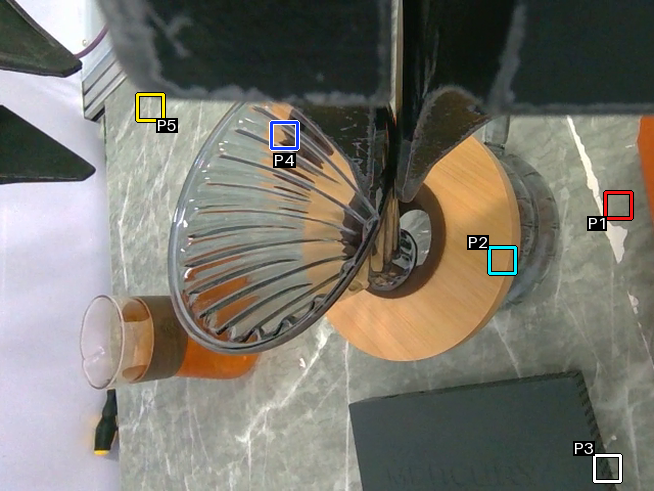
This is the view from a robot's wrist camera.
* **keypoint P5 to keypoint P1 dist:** 58 cm
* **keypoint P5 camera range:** 62 cm
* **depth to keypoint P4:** 18 cm
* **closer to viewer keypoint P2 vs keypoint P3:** keypoint P2
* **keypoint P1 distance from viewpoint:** 24 cm
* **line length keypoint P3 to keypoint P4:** 24 cm
